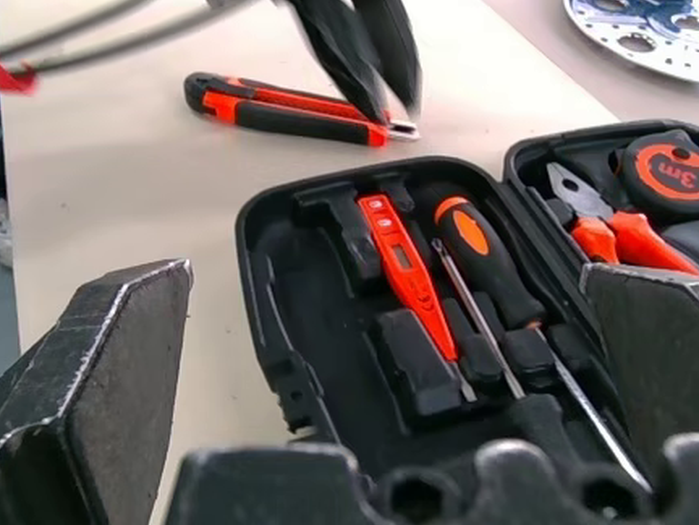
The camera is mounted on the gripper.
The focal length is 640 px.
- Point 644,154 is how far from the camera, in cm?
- 35.1cm or so.
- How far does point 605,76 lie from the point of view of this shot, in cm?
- About 44.5cm from the camera.
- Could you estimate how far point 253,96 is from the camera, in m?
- I'd say 0.398m.
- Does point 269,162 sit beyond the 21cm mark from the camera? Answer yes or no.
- Yes.
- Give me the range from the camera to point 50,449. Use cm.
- I'd say 5.9cm.
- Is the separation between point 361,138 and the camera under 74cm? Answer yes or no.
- Yes.
